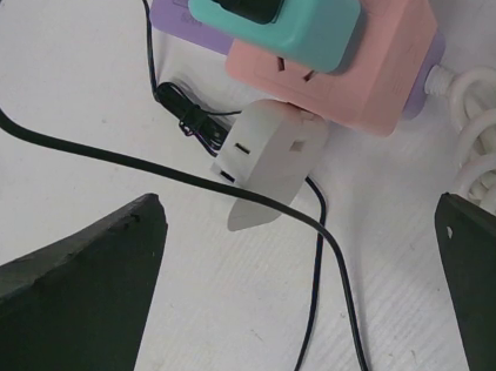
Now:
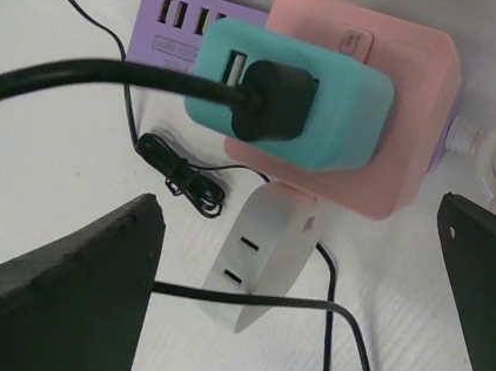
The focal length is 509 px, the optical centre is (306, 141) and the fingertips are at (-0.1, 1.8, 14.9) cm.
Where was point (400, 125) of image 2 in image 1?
[370, 45]
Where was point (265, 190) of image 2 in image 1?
[257, 104]
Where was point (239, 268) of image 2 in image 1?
[233, 169]
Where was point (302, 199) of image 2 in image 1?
[289, 112]
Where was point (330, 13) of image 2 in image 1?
out of view
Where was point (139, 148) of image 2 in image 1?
[157, 95]
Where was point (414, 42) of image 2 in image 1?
out of view
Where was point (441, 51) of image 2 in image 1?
out of view
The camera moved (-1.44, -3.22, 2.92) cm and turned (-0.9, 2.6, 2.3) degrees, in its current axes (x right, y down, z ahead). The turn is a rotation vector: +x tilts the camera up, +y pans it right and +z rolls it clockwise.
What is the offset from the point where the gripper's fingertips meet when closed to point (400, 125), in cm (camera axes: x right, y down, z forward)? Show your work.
Same point in image 1: (370, 45)
Lens distortion: small
Corrected for the turn = (370, 45) rotated by (0.9, -2.6, -2.3) degrees = (343, 35)
Shift in y = 35 − 125 = -90 px
Pixels from centre = 35 − 141 = -106 px
Depth = (focal length × move down − pixels from centre × move ahead) ÷ shift = (509 × (-3.22) − (-106) × 2.92) ÷ (-90) = (-1638.98 − (-309.52)) ÷ (-90) = -1329.46 ÷ (-90) = 14.8 cm
Right of the camera = (x − centre x) × depth ÷ focal length = (400 − 306) × 14.8 ÷ 509 = 2.7 cm
Down from the camera = (y − centre y) × depth ÷ focal length = (125 − 141) × 14.8 ÷ 509 = -0.5 cm
From the fingertips = (right, down, depth) − fingertips = (2.7, -0.5, 14.8) − (-0.1, 1.8, 14.9) = (2.8, -2.3, -0.1) cm
Between the fingers? no
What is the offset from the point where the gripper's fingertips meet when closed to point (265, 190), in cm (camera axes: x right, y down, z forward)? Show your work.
Same point in image 1: (257, 104)
Lens distortion: small
Corrected for the turn = (257, 104) rotated by (0.9, -2.6, -2.3) degrees = (232, 98)
Shift in y = 98 − 190 = -92 px
Pixels from centre = 98 − 141 = -43 px
Depth = (focal length × move down − pixels from centre × move ahead) ÷ shift = (509 × (-3.22) − (-43) × 2.92) ÷ (-92) = (-1638.98 − (-125.56)) ÷ (-92) = -1513.42 ÷ (-92) = 16.5 cm
Right of the camera = (x − centre x) × depth ÷ focal length = (265 − 306) × 16.5 ÷ 509 = -1.3 cm
Down from the camera = (y − centre y) × depth ÷ focal length = (190 − 141) × 16.5 ÷ 509 = 1.6 cm
From the fingertips = (right, down, depth) − fingertips = (-1.3, 1.6, 16.5) − (-0.1, 1.8, 14.9) = (-1.2, -0.2, 1.6) cm
Between the fingers? maybe
